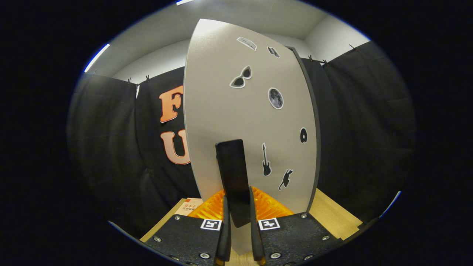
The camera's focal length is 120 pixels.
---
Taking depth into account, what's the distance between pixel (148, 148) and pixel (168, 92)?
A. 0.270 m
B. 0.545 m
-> B
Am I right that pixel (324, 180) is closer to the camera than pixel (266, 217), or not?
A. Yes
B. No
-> B
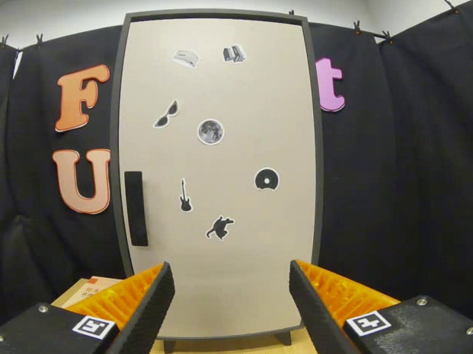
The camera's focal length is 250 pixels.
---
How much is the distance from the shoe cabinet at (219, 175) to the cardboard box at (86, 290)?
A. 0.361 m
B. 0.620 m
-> B
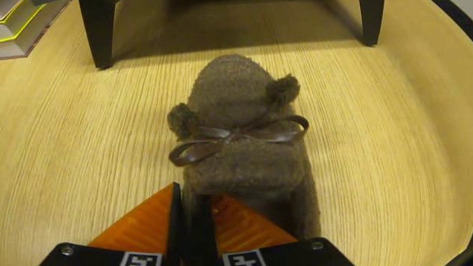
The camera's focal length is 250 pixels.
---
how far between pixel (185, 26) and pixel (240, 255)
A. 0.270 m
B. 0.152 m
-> A
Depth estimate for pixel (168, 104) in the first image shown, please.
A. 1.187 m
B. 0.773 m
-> B
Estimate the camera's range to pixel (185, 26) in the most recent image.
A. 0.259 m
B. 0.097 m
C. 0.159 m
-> A
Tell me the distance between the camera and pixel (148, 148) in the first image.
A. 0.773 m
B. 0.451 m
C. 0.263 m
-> A
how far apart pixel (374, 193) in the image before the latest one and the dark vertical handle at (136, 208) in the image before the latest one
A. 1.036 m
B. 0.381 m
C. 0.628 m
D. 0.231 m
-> A
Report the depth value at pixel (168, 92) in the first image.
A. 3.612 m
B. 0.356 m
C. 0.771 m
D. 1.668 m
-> C
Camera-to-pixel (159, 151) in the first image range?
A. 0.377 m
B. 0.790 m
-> B
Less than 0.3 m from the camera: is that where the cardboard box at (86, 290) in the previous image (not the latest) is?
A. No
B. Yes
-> A
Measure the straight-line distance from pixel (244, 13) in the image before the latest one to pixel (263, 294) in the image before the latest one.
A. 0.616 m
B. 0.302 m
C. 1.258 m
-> A
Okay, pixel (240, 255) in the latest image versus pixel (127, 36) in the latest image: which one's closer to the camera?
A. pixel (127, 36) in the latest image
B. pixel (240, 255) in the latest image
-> B
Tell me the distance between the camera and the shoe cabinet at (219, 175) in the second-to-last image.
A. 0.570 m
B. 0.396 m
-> B
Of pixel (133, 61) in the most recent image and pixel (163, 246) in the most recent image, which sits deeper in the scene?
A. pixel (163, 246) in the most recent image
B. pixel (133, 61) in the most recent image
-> B
